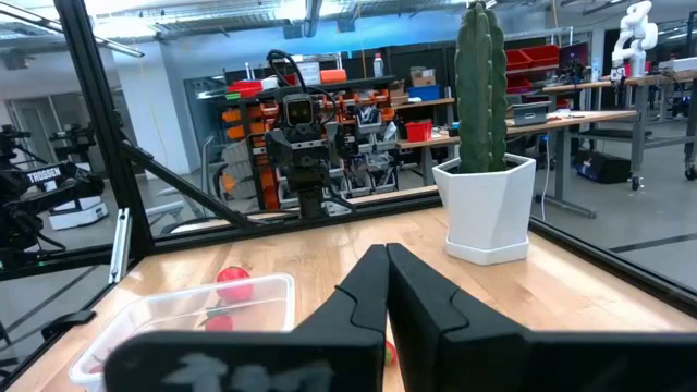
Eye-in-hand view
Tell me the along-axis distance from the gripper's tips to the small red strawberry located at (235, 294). 23.2 centimeters
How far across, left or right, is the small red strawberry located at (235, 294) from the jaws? Left 13.8 centimeters
